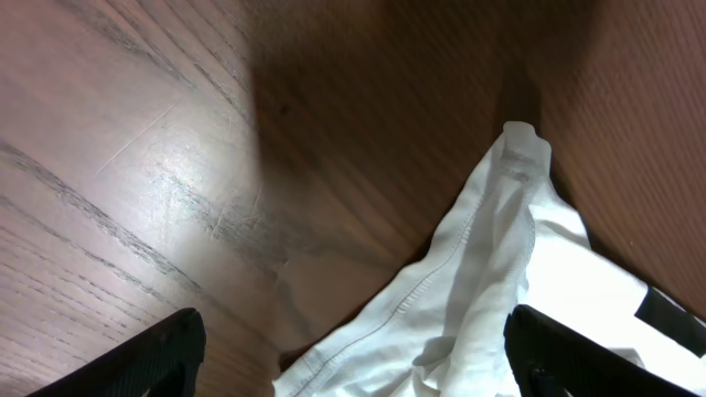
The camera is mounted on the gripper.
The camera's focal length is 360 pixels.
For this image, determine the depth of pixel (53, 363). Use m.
Approximately 0.172 meters.
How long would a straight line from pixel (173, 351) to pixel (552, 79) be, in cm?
17.9 centimeters or so.
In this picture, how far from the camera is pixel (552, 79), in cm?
Estimated at 16.3 centimeters.
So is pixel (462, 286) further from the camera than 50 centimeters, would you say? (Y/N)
N
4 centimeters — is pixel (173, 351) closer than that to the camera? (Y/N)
N
